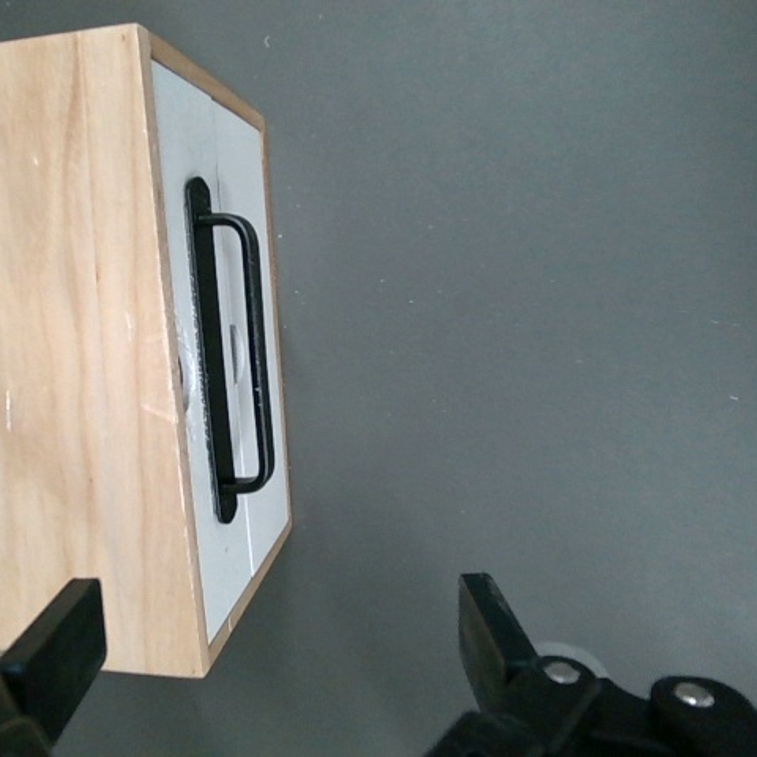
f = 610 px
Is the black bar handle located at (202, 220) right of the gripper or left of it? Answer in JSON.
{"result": "left"}
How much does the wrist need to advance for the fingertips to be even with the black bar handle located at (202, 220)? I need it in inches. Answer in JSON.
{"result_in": 7.4}
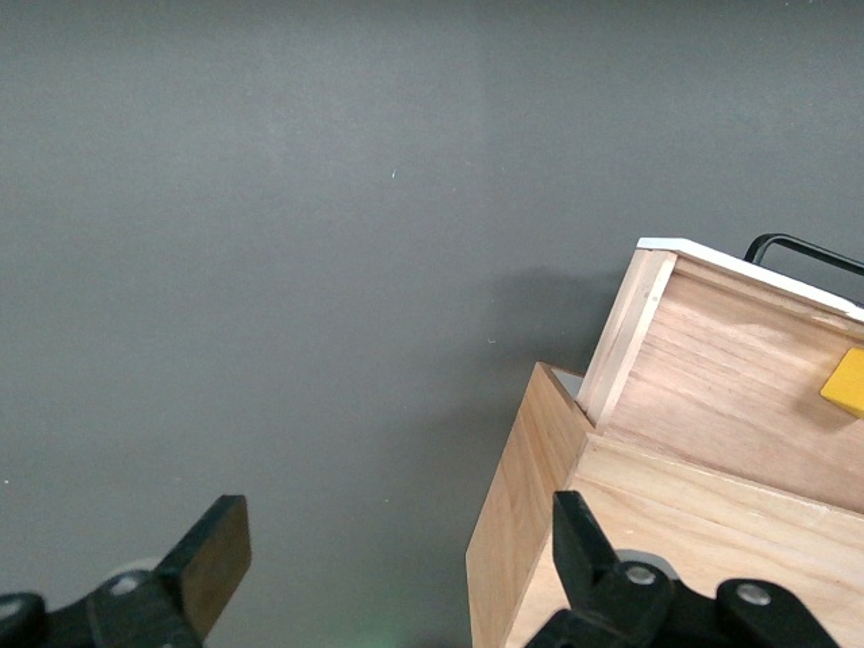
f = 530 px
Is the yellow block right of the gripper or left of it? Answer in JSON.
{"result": "right"}
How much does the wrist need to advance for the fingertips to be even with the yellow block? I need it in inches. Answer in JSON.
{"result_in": 10.3}
